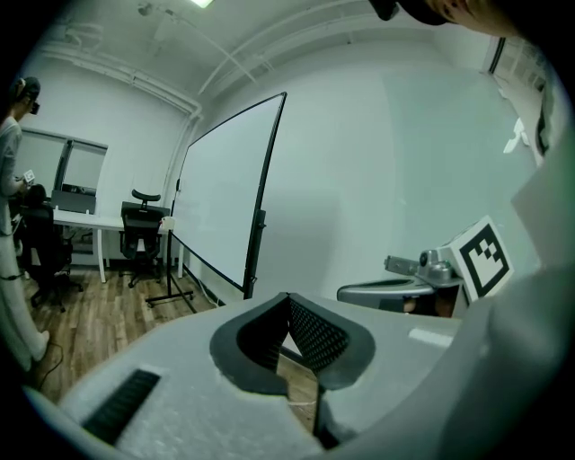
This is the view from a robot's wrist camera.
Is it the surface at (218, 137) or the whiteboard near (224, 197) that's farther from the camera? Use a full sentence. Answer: Ranking the surface at (218, 137) and the whiteboard near (224, 197) by depth, the farther comes out as the surface at (218, 137).
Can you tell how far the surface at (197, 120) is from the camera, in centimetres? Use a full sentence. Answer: From where the picture was taken, the surface at (197, 120) is about 200.4 cm away.
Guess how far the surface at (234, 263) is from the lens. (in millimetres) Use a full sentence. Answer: The distance from the camera to the surface at (234, 263) is 534 mm.
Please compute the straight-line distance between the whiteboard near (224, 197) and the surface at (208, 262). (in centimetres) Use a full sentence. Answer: From the whiteboard near (224, 197) to the surface at (208, 262) it is 35.2 cm.
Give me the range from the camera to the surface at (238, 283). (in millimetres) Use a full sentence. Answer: From the viewpoint of this photo, the surface at (238, 283) is 510 mm away.
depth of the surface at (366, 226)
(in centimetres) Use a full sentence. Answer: Seen from the camera, the surface at (366, 226) lies at a depth of 74.9 cm.
